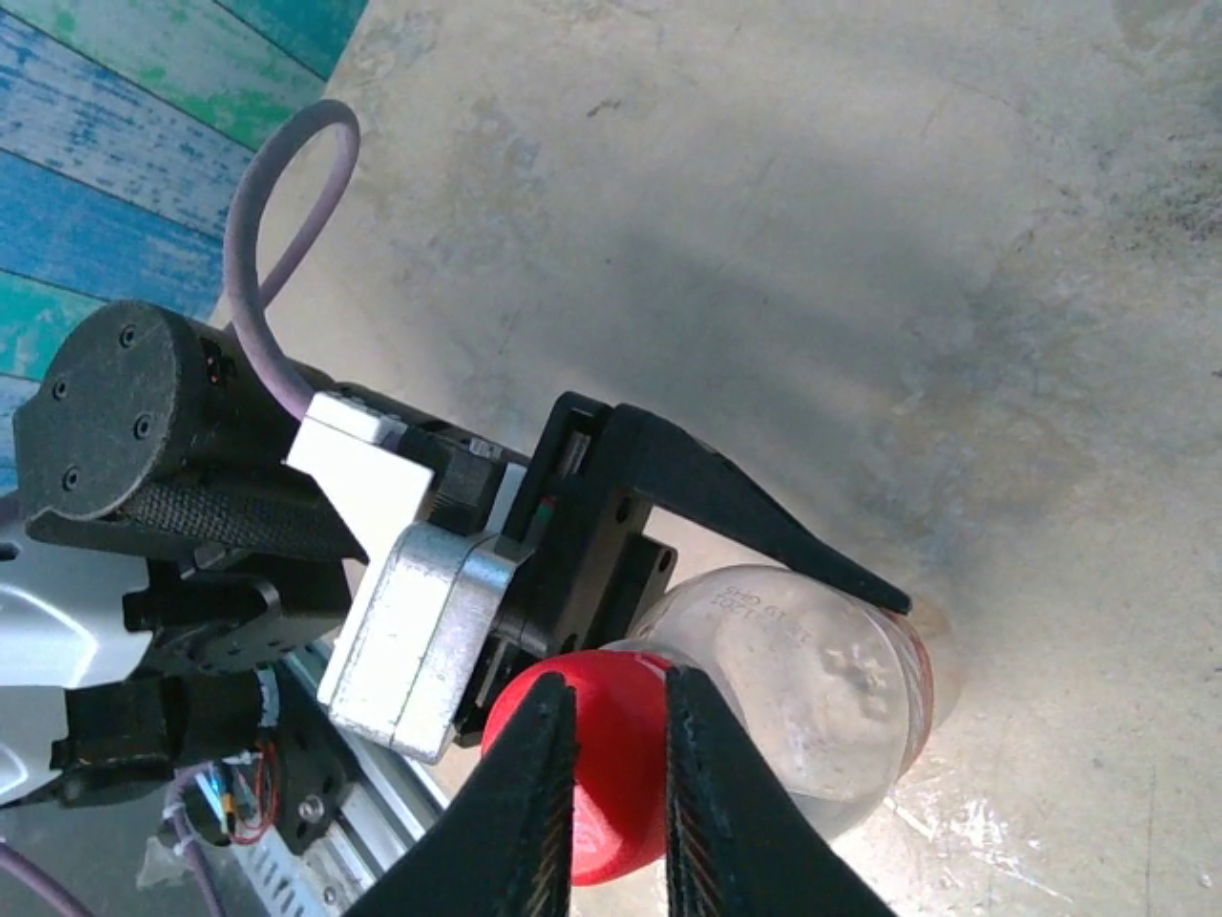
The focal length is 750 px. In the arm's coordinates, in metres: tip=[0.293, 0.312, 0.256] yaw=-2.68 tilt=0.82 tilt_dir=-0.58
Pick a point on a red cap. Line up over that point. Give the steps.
Red cap: pixel (615, 763)
Spot straight below the gripper: (650, 702)
Gap right in the picture ≈ -0.004 m
Gap up in the picture ≈ -0.007 m
Picture right, in the arm's axes = (cos(yaw), sin(yaw)) = (cos(-2.68), sin(-2.68)) = (-0.895, -0.445)
Picture up, in the arm's axes = (-sin(yaw), cos(yaw)) = (0.445, -0.895)
Move = gap right · picture right + gap up · picture up = -0.004 · (-0.895, -0.445) + (-0.007) · (0.445, -0.895) = (0.000, 0.008) m
Target = tip + move = (0.293, 0.312) + (0.000, 0.008) = (0.293, 0.320) m
Length of the move = √(0.000² + 0.008²) = 0.008 m
Lined up already (within 0.02 m)? 0.008 < 0.02, so yes
